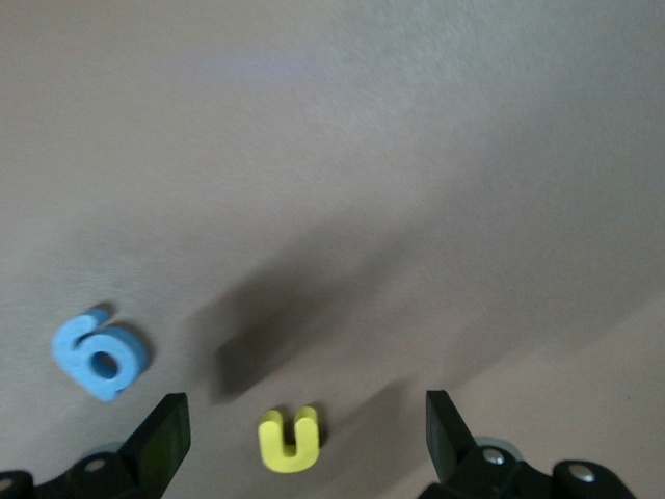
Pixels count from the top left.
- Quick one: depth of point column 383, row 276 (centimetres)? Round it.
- Approximately 16 centimetres
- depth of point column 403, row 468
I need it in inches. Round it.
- Approximately 7 inches
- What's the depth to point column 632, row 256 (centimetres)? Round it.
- Approximately 16 centimetres
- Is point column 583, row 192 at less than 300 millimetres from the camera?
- Yep
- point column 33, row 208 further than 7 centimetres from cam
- Yep
